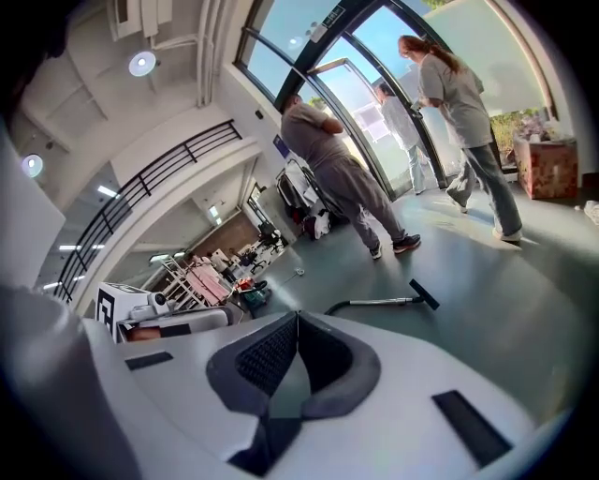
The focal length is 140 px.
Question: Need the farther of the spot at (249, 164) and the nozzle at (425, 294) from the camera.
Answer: The spot at (249, 164)

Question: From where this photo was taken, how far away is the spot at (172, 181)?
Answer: ~6.8 ft

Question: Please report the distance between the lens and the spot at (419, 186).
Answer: ~5.0 ft

